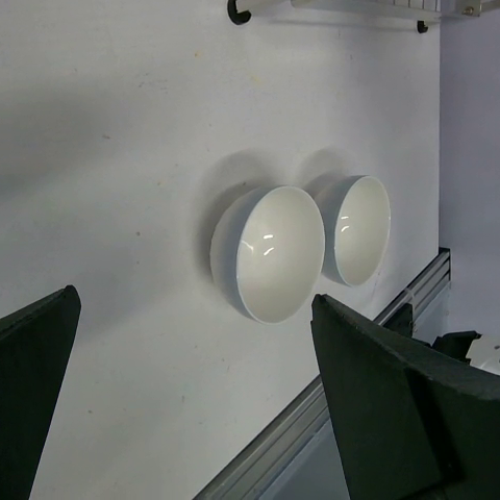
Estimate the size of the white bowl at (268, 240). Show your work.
Physical size: about 11.3 cm
Edge pixels: (267, 188), (267, 322)
Size in the image = 322 - 188 = 134 px
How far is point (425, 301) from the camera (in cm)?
75.1
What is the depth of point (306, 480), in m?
0.556
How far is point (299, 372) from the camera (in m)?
0.506
